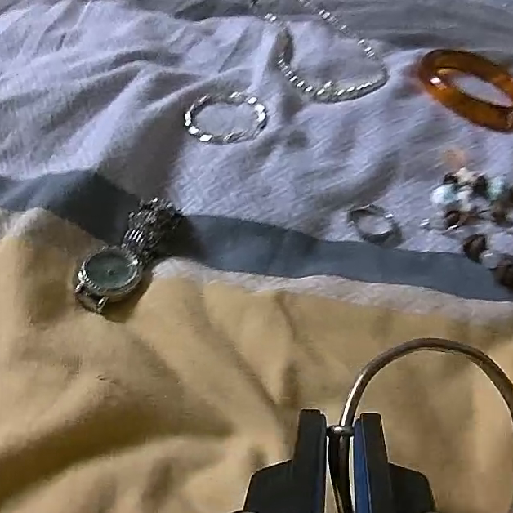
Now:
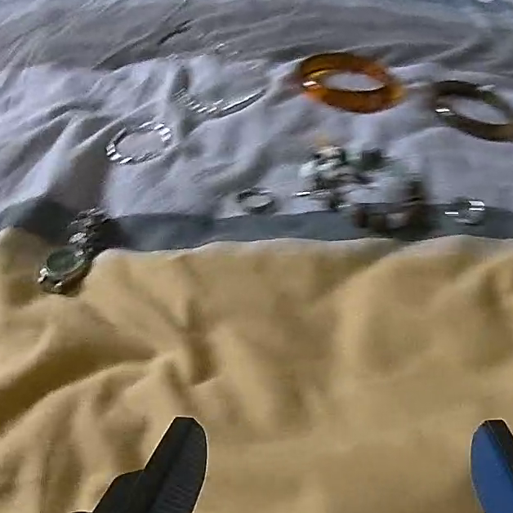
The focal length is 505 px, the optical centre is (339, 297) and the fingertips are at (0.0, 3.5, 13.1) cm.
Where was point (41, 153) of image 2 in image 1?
[96, 110]
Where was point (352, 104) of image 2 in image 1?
[485, 118]
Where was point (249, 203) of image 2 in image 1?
[366, 227]
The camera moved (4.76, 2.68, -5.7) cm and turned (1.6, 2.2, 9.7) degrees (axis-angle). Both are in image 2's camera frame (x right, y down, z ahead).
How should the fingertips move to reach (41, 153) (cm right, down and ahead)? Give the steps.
Same point in image 1: (96, 110)
Lens distortion: too large to triangulate
Estimated depth ≈ 26.6 cm
Right of the camera ≈ -18.6 cm
Down from the camera ≈ -9.0 cm
Offset = (right, down, depth) - fingertips = (-18.6, -9.0, 26.6) - (0.0, 3.5, 13.1) = (-18.6, -12.5, 13.5) cm
Would the fingertips close on that exact spot? no
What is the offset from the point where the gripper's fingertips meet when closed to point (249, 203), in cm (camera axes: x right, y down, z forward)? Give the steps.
Same point in image 1: (366, 227)
Lens distortion: small
Corrected for the turn = (366, 227) rotated by (-1.6, -2.2, -9.7) degrees = (336, 239)
Parallax in x = 336 - 249 = 87 px
Pixels from centre = 336 - 339 = -3 px
Depth = (focal length * move right - pixels from centre * move ahead) / parallax = (505 * 4.76 - (-3) * (-5.7)) / 87 = (2403.8 - 17.1) / 87 = 2386.7 / 87 = 27.4 cm
Right of the camera ≈ -5.0 cm
Down from the camera ≈ -5.2 cm
Offset = (right, down, depth) - fingertips = (-5.0, -5.2, 27.4) - (0.0, 3.5, 13.1) = (-5.0, -8.7, 14.3) cm
Would the fingertips close on that exact spot? no
